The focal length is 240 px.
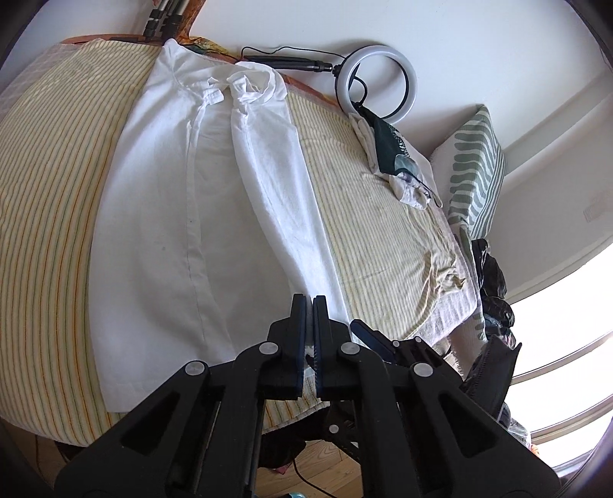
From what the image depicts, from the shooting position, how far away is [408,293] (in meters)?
0.34

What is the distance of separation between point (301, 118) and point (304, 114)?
0.03m

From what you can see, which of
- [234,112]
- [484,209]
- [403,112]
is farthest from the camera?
[484,209]

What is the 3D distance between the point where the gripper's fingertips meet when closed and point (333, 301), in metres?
0.11

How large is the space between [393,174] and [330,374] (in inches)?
16.66

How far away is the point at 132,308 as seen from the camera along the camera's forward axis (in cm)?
12.7

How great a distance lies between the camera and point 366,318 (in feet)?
0.84

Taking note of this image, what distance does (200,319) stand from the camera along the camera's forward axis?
6.05 inches

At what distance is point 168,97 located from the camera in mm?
214

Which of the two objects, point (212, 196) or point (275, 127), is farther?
point (275, 127)

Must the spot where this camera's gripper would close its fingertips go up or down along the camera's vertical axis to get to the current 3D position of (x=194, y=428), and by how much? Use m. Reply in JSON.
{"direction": "down", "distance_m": 0.018}

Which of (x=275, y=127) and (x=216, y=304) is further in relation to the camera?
(x=275, y=127)

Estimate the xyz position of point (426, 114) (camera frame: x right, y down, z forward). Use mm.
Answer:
(429, -452, 671)

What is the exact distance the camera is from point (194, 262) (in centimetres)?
17.0

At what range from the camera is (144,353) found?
11.8 cm

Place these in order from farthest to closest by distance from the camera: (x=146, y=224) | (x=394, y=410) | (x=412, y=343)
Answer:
(x=412, y=343), (x=146, y=224), (x=394, y=410)

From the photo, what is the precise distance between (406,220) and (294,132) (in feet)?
0.94

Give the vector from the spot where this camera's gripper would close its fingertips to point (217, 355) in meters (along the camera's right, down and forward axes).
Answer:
(-0.064, 0.047, 0.015)

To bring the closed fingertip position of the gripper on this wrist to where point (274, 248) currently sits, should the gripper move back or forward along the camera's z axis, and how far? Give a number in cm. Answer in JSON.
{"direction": "forward", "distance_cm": 5.9}

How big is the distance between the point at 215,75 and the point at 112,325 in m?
0.35

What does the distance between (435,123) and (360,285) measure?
0.79m

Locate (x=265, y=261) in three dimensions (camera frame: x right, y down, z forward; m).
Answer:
(-0.037, 0.019, 0.210)

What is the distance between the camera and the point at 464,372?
0.60 meters

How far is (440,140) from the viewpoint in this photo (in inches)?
31.79

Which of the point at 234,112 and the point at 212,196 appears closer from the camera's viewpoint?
the point at 212,196

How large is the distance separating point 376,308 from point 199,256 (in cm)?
21.2

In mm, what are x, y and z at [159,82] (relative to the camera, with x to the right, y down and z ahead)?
(-199, -215, 217)
